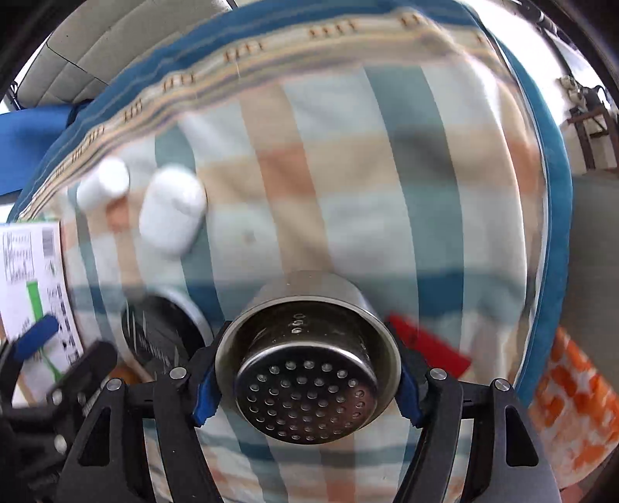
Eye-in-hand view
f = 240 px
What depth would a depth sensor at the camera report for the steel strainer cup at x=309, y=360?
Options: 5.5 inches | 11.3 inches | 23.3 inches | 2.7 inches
2.7 inches
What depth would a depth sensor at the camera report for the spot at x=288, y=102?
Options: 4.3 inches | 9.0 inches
4.3 inches
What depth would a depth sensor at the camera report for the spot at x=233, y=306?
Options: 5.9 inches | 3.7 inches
5.9 inches
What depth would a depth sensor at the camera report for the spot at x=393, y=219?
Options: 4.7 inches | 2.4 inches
4.7 inches
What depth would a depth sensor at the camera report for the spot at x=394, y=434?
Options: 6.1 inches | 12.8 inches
6.1 inches
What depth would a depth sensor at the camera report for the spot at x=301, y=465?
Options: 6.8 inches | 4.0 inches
6.8 inches
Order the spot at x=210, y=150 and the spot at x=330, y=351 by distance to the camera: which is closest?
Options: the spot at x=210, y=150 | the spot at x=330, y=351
the spot at x=330, y=351
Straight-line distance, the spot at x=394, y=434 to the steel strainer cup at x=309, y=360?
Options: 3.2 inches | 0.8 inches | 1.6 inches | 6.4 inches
6.4 inches
